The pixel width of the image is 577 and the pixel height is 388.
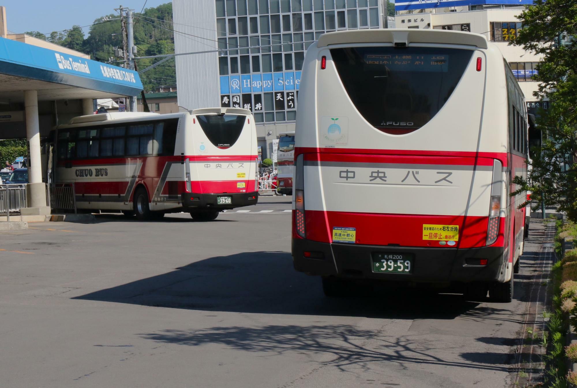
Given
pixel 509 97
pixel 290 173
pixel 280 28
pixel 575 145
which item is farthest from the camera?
pixel 280 28

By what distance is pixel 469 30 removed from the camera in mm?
72438

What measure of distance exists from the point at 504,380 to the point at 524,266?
24.8 ft

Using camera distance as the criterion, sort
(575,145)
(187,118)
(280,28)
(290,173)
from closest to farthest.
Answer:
(575,145) < (187,118) < (290,173) < (280,28)

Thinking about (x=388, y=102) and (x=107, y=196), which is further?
(x=107, y=196)

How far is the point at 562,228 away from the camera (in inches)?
643

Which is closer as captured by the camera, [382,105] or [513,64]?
[382,105]

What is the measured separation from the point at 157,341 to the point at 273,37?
63021 millimetres

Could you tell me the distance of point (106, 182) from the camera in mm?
24453

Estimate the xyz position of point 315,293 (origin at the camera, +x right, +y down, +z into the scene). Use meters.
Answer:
(0.37, 1.37, 9.82)

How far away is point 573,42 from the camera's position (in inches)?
385

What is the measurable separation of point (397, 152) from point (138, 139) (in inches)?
661

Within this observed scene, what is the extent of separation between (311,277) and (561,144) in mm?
5194

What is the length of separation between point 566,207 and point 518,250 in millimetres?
2977

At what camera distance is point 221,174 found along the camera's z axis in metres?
22.2

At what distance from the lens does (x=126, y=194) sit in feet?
78.0

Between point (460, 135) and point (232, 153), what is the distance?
1520cm

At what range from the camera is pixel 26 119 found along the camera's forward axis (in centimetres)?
2388

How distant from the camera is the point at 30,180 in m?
24.0

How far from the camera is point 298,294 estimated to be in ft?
32.1

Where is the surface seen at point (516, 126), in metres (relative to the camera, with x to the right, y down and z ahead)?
(3.01, -0.89, 9.45)

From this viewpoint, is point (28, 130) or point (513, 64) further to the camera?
point (513, 64)

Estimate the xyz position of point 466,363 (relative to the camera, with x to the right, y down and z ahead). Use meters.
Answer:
(1.53, 1.45, 6.13)
